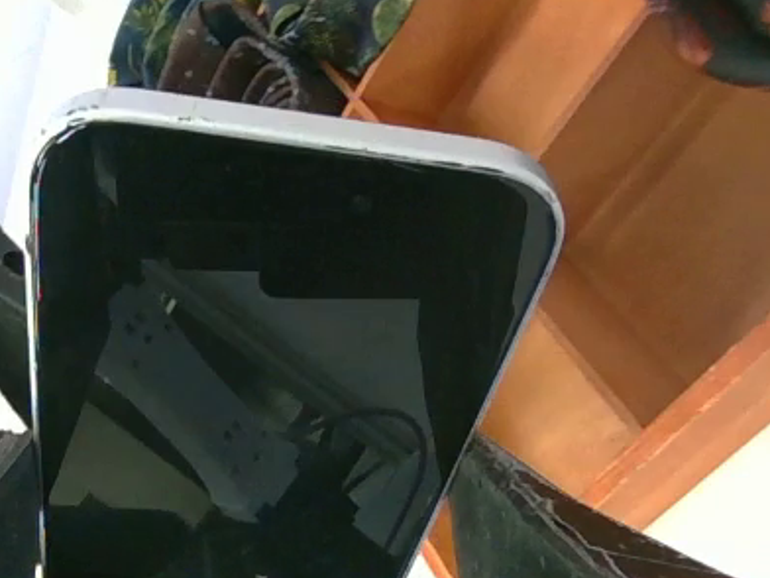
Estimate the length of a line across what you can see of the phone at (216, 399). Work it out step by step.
Physical size ≈ 6.7 cm
Endpoints: (33, 373), (469, 436)
Size in the image = √((469 - 33)² + (436 - 373)²) = 441 px
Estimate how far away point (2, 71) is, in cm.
75.0
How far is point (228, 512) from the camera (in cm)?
14.2
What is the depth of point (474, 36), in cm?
31.7
